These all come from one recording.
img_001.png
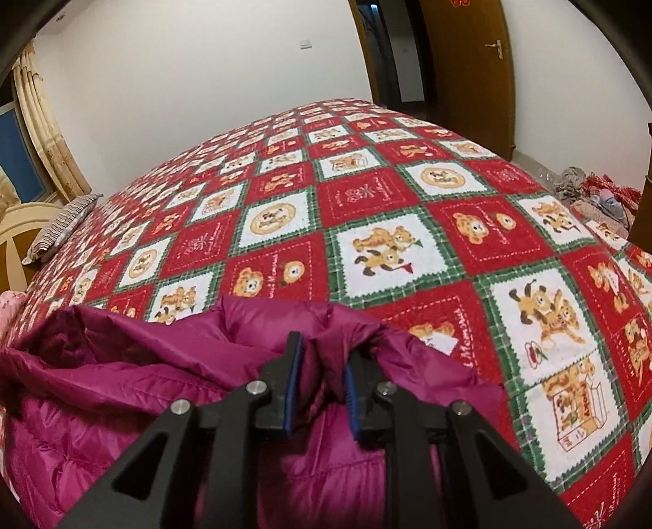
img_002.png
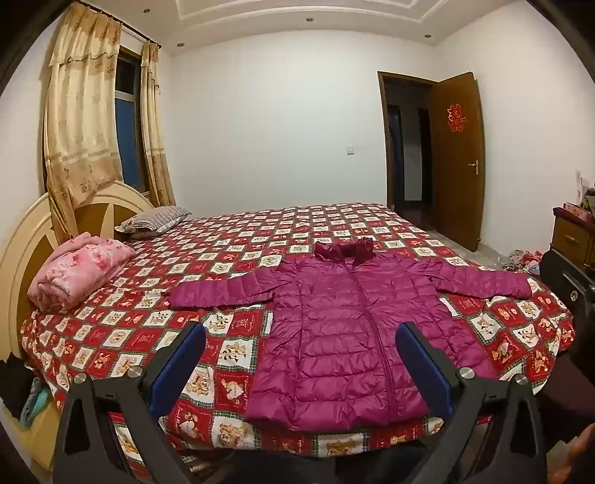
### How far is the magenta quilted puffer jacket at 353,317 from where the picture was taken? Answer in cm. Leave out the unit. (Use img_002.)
47.0

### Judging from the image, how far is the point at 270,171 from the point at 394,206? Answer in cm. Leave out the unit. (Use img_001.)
21.2

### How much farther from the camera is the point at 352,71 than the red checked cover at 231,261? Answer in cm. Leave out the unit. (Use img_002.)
103.0

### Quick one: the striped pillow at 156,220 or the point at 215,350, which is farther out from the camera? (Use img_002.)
striped pillow at 156,220

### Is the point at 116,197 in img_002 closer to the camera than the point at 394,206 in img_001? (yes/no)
No

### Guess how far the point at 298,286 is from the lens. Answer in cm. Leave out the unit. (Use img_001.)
17.0

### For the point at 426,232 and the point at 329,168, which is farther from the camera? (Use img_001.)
point at 329,168

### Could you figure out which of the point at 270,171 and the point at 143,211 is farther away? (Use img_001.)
point at 143,211

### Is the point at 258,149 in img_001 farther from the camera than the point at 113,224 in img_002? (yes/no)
No

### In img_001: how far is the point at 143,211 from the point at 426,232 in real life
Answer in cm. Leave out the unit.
53.0

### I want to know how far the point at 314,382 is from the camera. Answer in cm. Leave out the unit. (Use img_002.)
33.8

